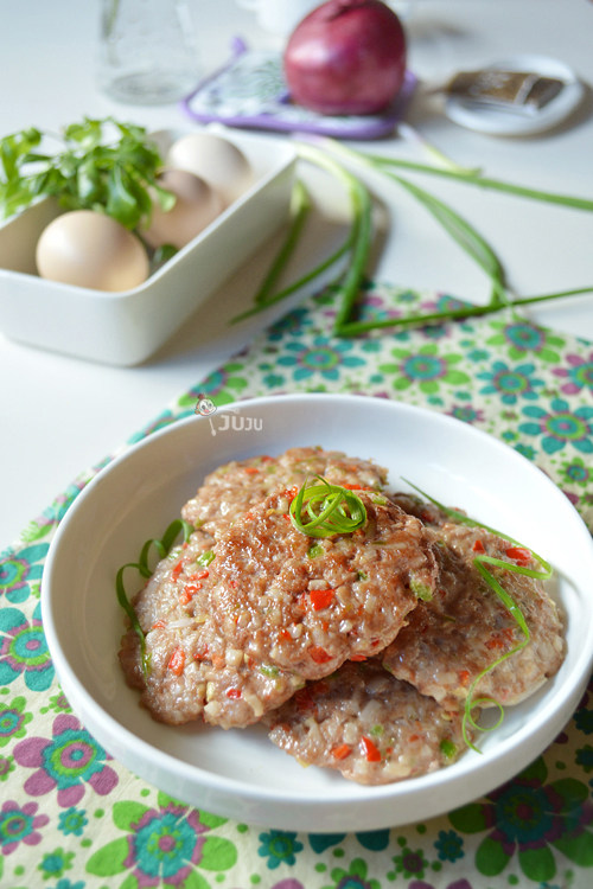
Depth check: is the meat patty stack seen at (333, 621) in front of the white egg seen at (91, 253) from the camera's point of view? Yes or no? yes
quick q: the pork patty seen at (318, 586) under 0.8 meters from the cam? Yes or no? yes
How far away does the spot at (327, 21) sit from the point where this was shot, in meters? 0.770
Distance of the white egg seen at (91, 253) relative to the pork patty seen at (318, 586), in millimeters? 248
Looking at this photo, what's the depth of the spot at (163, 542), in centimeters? 47.0
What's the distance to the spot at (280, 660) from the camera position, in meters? 0.382
